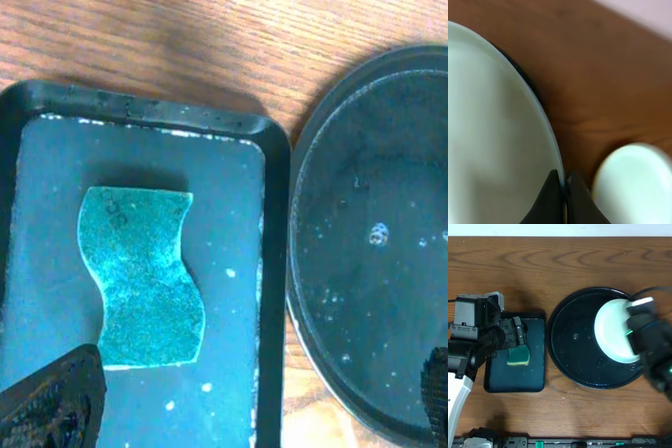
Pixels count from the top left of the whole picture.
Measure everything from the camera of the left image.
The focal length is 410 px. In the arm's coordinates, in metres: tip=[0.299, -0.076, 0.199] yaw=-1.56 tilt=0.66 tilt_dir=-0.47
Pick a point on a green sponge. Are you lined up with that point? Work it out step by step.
Green sponge: at (139, 296)
Going straight down, the gripper lands at: (167, 306)
Gap right in the picture: about -0.018 m
Gap up in the picture: about 0.006 m
Picture right, in the arm's axes = (cos(yaw), sin(yaw)) = (cos(-1.56), sin(-1.56)) = (0.011, -1.000)
Picture up, in the arm's axes = (-sin(yaw), cos(yaw)) = (1.000, 0.011)
Move = gap right * picture right + gap up * picture up = -0.018 * (0.011, -1.000) + 0.006 * (1.000, 0.011) = (0.006, 0.018) m
Target = tip + move = (0.299, -0.076) + (0.006, 0.018) = (0.305, -0.058) m
Length of the move = sqrt(0.006^2 + 0.018^2) = 0.019 m
Lined up (within 0.02 m)? 0.019 < 0.02, so yes
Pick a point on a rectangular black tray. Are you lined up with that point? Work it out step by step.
Rectangular black tray: at (224, 224)
Going straight down, the gripper lands at: (167, 306)
Gap right in the picture: about 0.043 m
Gap up in the picture: about 0.060 m
Picture right, in the arm's axes = (cos(yaw), sin(yaw)) = (cos(-1.56), sin(-1.56)) = (0.011, -1.000)
Picture up, in the arm's axes = (-sin(yaw), cos(yaw)) = (1.000, 0.011)
Move = gap right * picture right + gap up * picture up = 0.043 * (0.011, -1.000) + 0.060 * (1.000, 0.011) = (0.060, -0.042) m
Target = tip + move = (0.299, -0.076) + (0.060, -0.042) = (0.359, -0.118) m
Length of the move = sqrt(0.060^2 + (-0.042)^2) = 0.073 m
Lined up (within 0.02 m)? 0.073 >= 0.02, so no
